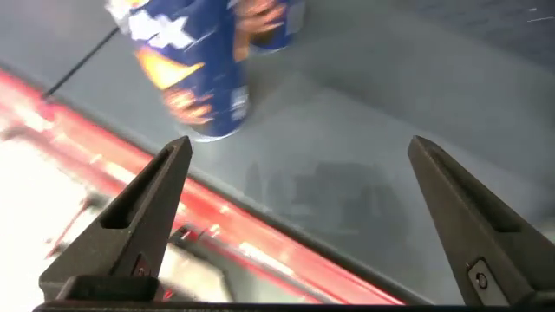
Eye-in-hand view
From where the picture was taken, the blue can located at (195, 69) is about 0.163m away.
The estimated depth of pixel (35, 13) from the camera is 0.303m.
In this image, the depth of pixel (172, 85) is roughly 0.176m.
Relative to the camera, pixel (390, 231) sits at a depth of 0.227m.
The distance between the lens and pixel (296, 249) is 0.226m.
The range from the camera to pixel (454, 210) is 0.089m.
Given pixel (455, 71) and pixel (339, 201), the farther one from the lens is pixel (455, 71).
